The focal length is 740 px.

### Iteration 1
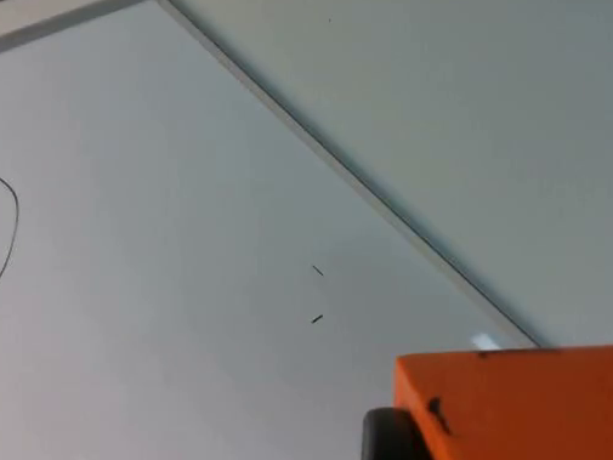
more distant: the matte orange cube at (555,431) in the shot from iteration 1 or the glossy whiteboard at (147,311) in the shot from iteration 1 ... The glossy whiteboard
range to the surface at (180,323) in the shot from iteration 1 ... 50.6 centimeters

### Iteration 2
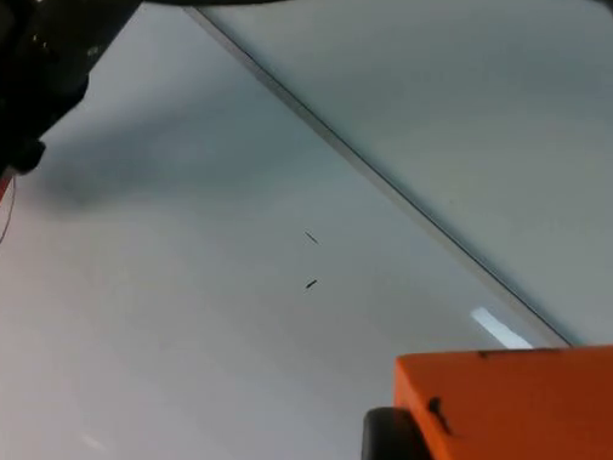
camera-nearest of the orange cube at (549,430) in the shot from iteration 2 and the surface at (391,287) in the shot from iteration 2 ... The orange cube at (549,430) in the shot from iteration 2
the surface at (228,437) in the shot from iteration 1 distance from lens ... 46.6 centimeters
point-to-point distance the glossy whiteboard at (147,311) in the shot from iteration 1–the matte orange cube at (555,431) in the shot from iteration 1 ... 42.7 centimeters
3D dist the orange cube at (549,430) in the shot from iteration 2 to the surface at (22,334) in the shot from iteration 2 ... 42.8 centimeters
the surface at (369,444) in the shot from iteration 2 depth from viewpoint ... 10.0 centimeters
